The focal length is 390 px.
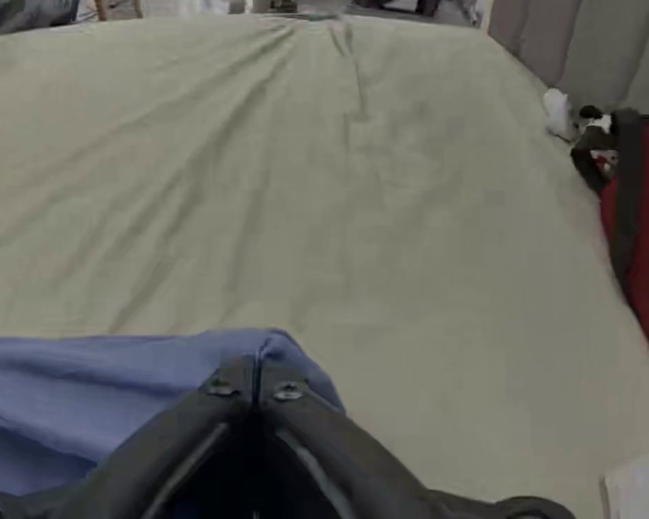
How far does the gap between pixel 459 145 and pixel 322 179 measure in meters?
0.198

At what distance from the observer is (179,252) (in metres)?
0.327

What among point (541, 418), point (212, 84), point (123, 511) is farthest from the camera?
point (212, 84)

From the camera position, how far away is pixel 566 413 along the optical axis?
27.0 centimetres

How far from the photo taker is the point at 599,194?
438 mm

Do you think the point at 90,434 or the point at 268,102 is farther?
the point at 268,102

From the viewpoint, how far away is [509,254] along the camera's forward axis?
367 millimetres

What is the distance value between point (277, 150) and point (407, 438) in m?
0.322

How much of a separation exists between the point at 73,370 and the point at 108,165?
0.290 meters

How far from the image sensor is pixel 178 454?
0.226 feet

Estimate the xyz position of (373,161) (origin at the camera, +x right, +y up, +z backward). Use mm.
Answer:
(57, 109, -435)

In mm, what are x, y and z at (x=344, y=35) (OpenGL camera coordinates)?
(51, 434, -692)

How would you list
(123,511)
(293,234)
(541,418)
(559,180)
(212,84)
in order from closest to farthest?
(123,511) < (541,418) < (293,234) < (559,180) < (212,84)

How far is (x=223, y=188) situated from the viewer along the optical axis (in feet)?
1.258

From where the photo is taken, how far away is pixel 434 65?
63.3cm

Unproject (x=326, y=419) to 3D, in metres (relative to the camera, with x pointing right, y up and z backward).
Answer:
(0.001, -0.035, -0.084)

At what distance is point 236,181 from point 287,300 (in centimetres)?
15.1

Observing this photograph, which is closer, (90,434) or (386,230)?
(90,434)

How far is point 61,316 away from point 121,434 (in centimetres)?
16.0

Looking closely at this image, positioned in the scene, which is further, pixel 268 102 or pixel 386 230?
pixel 268 102

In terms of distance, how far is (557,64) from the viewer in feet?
1.930

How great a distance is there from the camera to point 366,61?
61.4cm

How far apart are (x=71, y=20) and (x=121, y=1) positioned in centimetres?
145.6
